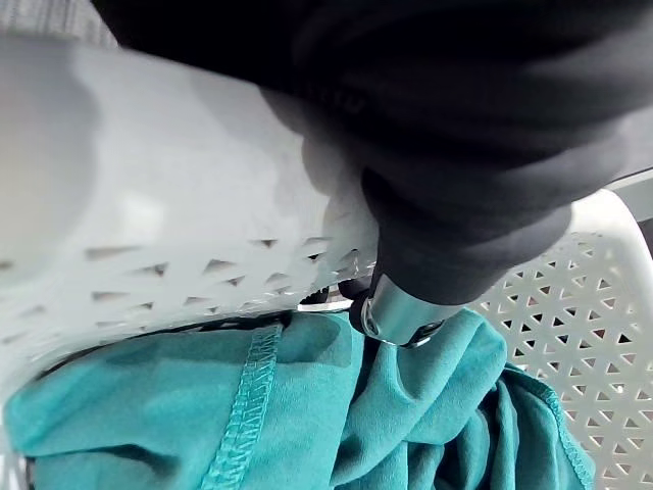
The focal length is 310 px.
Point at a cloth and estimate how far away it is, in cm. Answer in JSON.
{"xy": [304, 405], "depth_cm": 10.2}
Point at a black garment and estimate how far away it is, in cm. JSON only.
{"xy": [480, 107], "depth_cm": 5.0}
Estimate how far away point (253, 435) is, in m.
0.097
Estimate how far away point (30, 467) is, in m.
0.094
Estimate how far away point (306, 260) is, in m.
0.087
